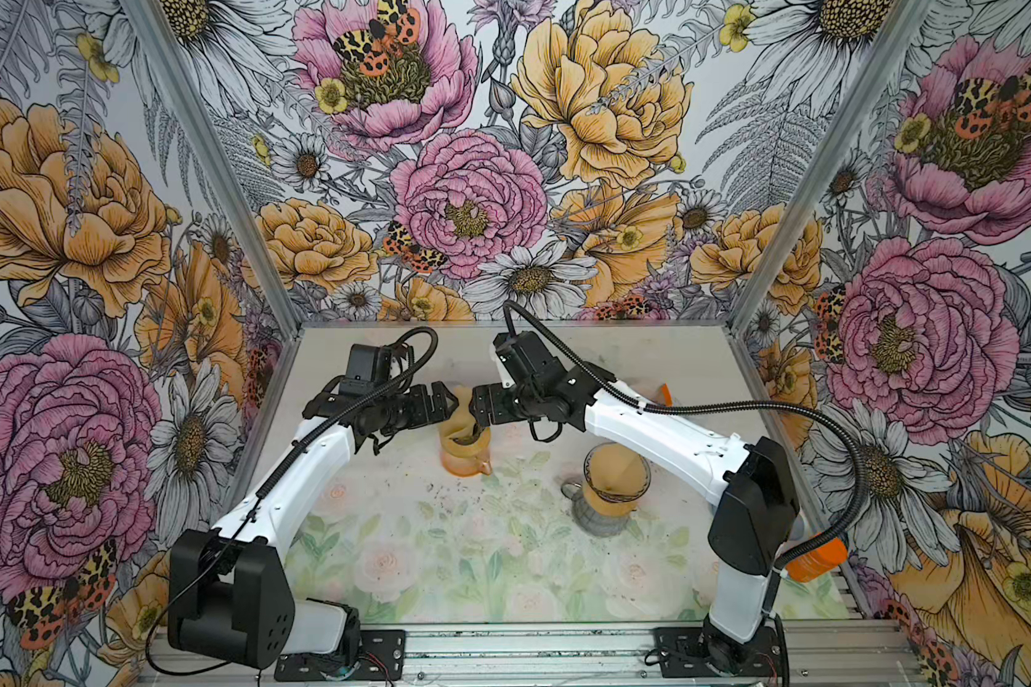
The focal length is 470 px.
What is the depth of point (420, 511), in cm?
91.3
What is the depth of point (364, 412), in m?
0.610
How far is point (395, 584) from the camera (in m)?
0.826
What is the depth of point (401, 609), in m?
0.801
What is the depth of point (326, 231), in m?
1.078
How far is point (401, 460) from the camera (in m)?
0.982
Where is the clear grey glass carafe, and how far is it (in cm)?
(571, 484), 86.9 cm
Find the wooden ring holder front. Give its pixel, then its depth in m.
(596, 504), 0.808 m
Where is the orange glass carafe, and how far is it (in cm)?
(462, 466), 97.3 cm
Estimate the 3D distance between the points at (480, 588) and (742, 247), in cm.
96.2
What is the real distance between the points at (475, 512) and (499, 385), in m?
0.302
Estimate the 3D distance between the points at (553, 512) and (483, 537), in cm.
14.4
